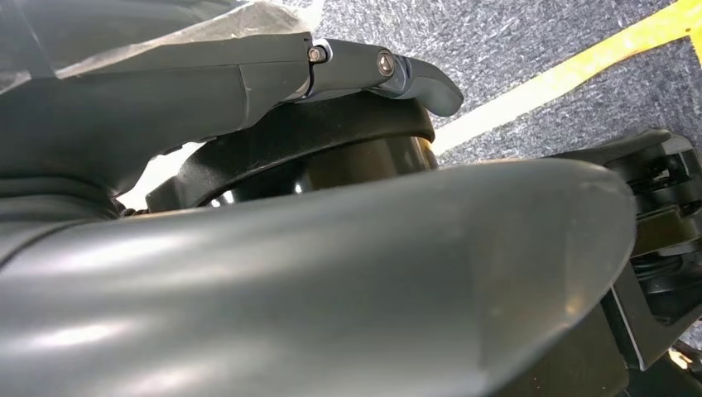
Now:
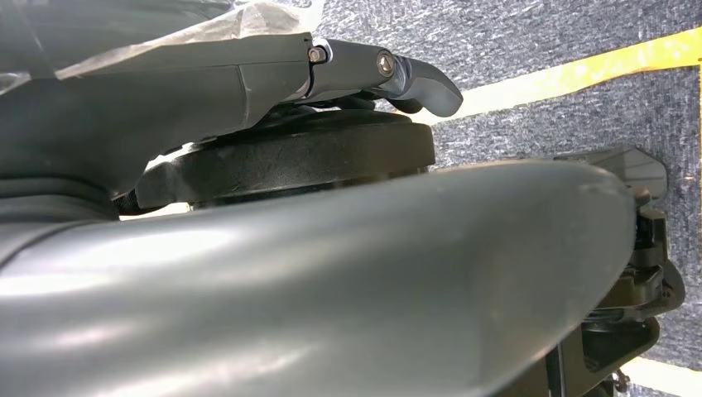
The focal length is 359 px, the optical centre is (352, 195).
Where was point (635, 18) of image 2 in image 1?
[610, 10]
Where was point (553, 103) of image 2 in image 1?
[553, 106]
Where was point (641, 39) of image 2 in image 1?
[622, 26]
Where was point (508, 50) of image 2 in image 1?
[497, 67]
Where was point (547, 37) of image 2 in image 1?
[531, 47]
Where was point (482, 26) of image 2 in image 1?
[466, 52]
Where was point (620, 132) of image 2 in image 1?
[629, 117]
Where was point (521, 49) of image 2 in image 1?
[509, 63]
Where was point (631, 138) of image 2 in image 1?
[643, 120]
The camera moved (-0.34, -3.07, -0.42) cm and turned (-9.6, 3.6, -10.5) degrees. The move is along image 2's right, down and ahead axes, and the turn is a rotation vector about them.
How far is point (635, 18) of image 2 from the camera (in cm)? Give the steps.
Same point in image 1: (610, 10)
Lens distortion: small
With the camera's turn undone = (610, 10) rotated by (9.6, -3.6, 10.5) degrees = (635, -9)
Disparity in y = -9 - 18 = -27 px
Pixels from centre = -9 - 195 = -204 px
Depth = (focal length × move down - pixels from centre × move ahead) / disparity = (359 × (-3.07) - (-204) × (-0.42)) / (-27) = (-1102.13 - 85.68) / (-27) = -1187.81 / (-27) = 44.0 cm
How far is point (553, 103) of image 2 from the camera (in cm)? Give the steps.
Same point in image 1: (553, 106)
Lens distortion: small
With the camera's turn undone = (553, 106) rotated by (9.6, -3.6, 10.5) degrees = (551, 81)
Disparity in y = 81 - 103 = -22 px
Pixels from centre = 81 - 195 = -114 px
Depth = (focal length × move down - pixels from centre × move ahead) / disparity = (359 × (-3.07) - (-114) × (-0.42)) / (-22) = (-1102.13 - 47.88) / (-22) = -1150.01 / (-22) = 52.3 cm
